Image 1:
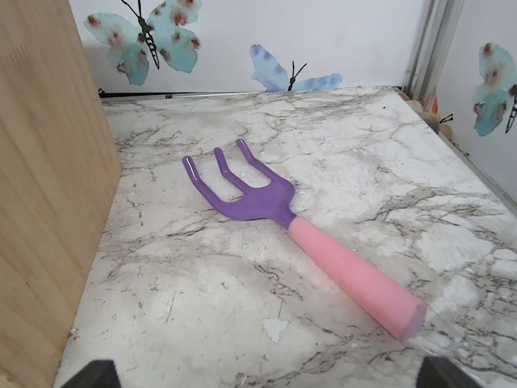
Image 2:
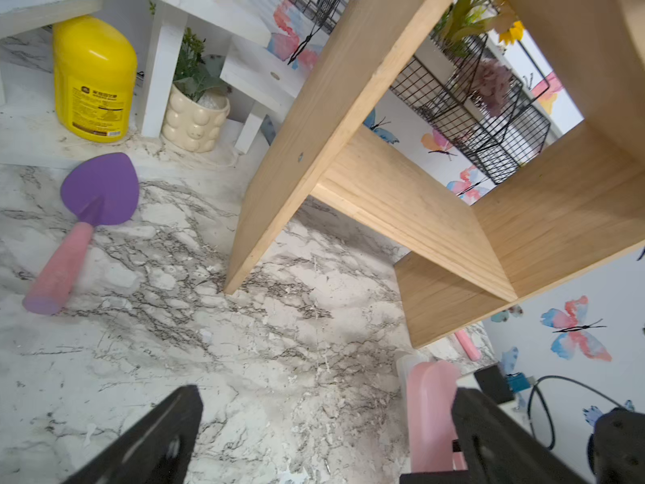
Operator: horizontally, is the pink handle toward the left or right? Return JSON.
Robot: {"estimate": "left"}
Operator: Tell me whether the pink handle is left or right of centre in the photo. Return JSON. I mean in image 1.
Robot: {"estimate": "right"}
